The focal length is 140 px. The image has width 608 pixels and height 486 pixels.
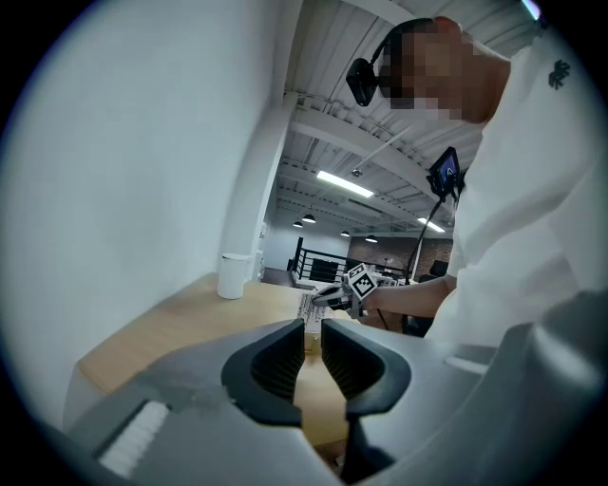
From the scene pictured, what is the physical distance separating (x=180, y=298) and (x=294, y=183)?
3872mm

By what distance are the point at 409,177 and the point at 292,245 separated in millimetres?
3373

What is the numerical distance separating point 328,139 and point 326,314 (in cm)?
213.8

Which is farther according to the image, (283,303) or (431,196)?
(431,196)

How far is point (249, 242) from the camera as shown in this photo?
4.284ft

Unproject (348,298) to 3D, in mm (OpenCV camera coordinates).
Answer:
(124, 161, 407)

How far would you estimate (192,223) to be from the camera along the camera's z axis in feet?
2.071

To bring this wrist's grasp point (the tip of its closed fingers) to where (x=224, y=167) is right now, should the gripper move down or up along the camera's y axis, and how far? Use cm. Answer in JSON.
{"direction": "up", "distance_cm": 58.0}

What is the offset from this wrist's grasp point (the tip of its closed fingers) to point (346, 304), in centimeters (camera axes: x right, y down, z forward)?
(11.4, 13.1, 30.8)

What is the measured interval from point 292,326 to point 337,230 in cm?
442.7

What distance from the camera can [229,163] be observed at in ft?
2.892

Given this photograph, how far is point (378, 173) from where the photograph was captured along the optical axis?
2518 millimetres

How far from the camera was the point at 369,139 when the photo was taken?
67.93 inches

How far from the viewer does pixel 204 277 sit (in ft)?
2.780

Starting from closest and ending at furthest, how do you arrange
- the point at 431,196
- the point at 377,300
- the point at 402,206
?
the point at 377,300, the point at 431,196, the point at 402,206

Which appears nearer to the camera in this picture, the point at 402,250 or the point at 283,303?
the point at 283,303

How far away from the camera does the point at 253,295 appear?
0.808 metres

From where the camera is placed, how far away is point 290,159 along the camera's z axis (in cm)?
289.5

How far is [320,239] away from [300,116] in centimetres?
325.7

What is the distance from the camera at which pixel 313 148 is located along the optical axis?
237.3cm

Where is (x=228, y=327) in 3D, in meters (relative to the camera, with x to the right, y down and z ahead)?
(-0.297, 0.312, 0.463)

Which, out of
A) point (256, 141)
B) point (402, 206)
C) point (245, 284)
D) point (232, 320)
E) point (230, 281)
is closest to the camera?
point (232, 320)

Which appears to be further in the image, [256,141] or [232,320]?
[256,141]

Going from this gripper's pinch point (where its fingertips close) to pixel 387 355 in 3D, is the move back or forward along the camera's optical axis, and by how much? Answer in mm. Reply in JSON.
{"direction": "back", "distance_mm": 58}

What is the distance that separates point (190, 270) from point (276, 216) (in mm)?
3674

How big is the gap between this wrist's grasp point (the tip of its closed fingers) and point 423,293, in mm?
416

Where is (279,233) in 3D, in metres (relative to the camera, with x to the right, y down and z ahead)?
(-0.810, -0.331, 4.244)
